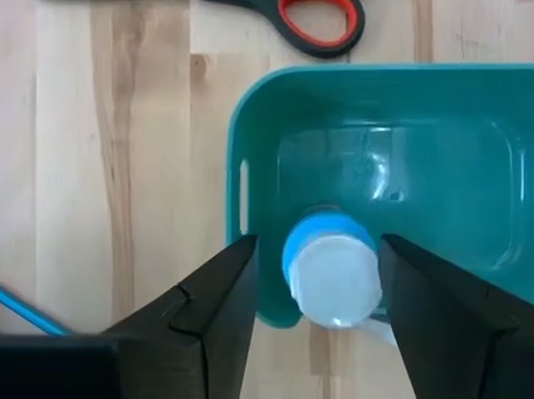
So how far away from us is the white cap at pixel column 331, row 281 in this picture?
In this image, the depth of the white cap at pixel column 331, row 281 is roughly 11.3 cm.
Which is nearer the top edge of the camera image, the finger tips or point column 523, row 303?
The finger tips are closer to the top edge than point column 523, row 303.
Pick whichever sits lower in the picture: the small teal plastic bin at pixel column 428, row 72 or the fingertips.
The fingertips are lower in the picture.
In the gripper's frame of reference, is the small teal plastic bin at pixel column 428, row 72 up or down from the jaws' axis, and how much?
The gripper's vertical error to the small teal plastic bin at pixel column 428, row 72, expressed in its own frame, is 4.1 cm up.
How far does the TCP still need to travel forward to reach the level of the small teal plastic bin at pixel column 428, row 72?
Measured along the approach axis, the fingertips are short of the small teal plastic bin at pixel column 428, row 72 by 6.7 cm.
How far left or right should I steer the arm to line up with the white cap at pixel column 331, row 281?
I need to move sideways to line up with the white cap at pixel column 331, row 281, and the move is 0.3 cm right.
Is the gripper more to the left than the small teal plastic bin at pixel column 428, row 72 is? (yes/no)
Yes.
